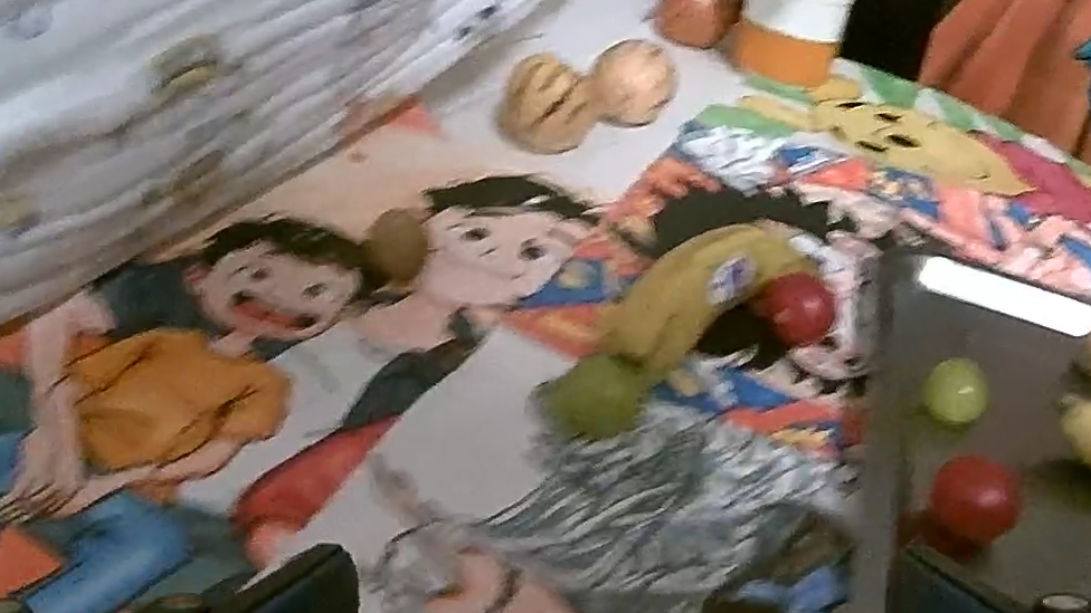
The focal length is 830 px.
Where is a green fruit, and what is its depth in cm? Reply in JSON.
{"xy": [595, 391], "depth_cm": 25.8}
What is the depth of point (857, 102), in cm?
61.9
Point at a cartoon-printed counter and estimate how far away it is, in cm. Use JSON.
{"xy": [436, 439], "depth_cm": 24.9}
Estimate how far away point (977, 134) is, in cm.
61.3
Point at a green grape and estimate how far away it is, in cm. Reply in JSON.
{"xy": [952, 391], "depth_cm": 30.2}
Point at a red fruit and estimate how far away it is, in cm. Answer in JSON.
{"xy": [799, 307], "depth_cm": 32.1}
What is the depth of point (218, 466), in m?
0.224
